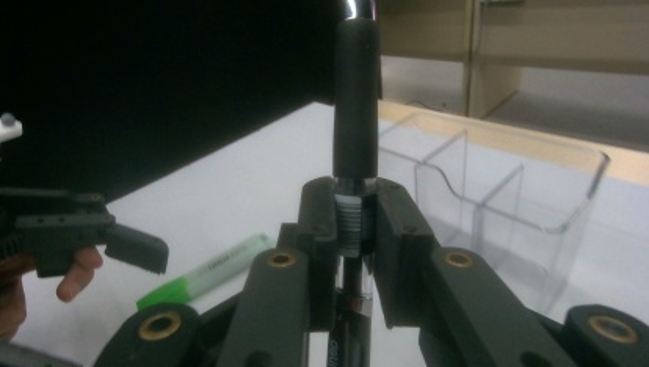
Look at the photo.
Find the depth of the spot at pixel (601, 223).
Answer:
I'd say 27.7cm.
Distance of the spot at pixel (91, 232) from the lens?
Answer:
I'd say 20.6cm.
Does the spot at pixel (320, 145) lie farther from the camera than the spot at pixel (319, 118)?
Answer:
no
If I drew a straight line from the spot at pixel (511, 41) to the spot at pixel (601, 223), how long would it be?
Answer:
Around 145.5cm.
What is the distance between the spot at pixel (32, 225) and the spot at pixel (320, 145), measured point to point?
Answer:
Roughly 33.4cm.
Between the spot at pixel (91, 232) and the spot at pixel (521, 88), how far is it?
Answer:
Looks like 239.8cm.
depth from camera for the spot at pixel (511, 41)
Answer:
145.1cm from the camera.
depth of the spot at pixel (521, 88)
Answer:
Around 209.1cm.
